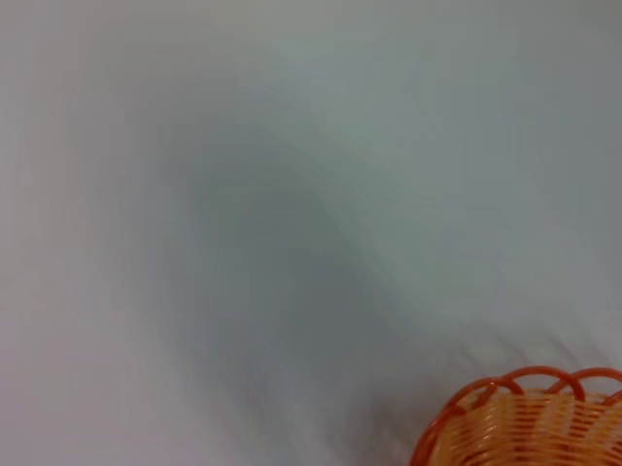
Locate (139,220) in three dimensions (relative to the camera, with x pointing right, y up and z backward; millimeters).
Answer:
(-72, 7, -259)

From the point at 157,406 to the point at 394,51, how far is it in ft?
0.832

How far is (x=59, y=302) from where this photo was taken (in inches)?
9.14

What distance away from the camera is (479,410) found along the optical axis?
0.836 ft

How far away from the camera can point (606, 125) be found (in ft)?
1.311

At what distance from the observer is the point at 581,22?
1.493ft

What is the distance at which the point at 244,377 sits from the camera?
9.44 inches

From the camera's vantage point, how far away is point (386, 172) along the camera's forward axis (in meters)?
0.317

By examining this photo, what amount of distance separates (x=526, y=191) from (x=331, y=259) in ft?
0.448

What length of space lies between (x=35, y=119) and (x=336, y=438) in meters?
0.191

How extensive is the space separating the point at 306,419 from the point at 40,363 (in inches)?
4.07

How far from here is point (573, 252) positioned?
0.331 meters

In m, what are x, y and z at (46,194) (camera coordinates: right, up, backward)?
(-0.109, 0.017, -0.252)

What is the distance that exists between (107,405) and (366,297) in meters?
0.121

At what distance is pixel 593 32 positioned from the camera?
0.453 meters

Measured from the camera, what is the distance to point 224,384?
236 millimetres

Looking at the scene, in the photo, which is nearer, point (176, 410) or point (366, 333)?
point (176, 410)

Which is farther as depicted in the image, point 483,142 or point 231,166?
point 483,142

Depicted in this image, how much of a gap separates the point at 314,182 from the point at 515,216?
0.118 metres

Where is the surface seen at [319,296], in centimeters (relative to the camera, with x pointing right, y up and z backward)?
(0.7, -2.8, -26.8)

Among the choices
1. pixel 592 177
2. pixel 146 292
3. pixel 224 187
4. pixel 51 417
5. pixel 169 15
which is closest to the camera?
pixel 51 417

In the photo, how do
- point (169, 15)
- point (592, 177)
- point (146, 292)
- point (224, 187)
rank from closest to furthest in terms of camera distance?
point (146, 292) < point (224, 187) < point (169, 15) < point (592, 177)

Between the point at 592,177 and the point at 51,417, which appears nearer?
the point at 51,417
